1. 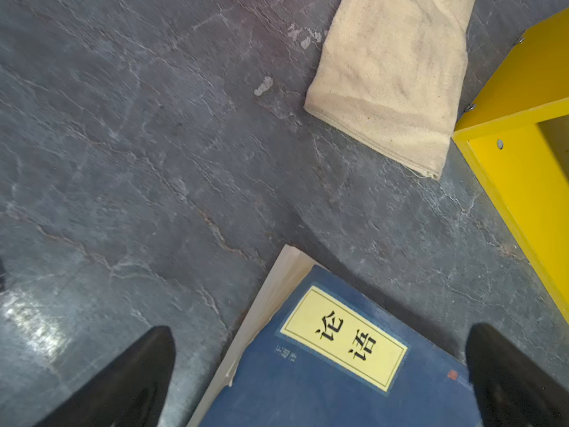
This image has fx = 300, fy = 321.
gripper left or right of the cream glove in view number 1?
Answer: left
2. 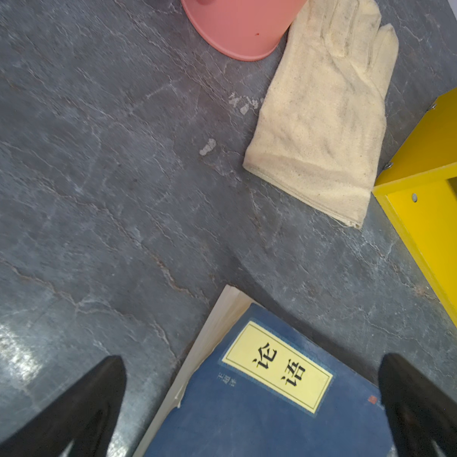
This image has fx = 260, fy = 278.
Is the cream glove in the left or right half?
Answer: right
